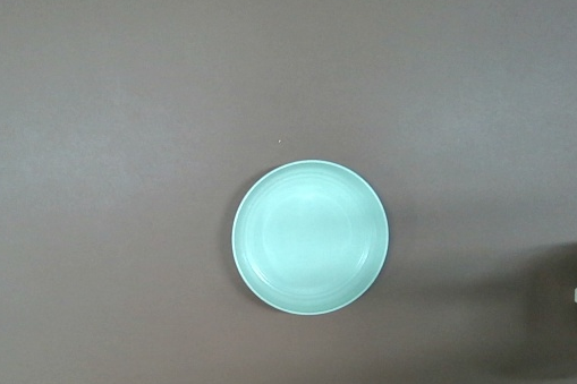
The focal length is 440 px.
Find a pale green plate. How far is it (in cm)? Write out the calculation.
Location: (311, 224)
Endpoints: (232, 237), (388, 237)
Size in the image = 388 - 232 = 156 px
Physical size ≈ 18.4 cm
Distance from the camera = focal length * physical size / size in the image = 440 * 18.4 / 156 = 51.9 cm
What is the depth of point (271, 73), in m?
0.52
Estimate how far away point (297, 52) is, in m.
0.51
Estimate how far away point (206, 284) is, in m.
0.56
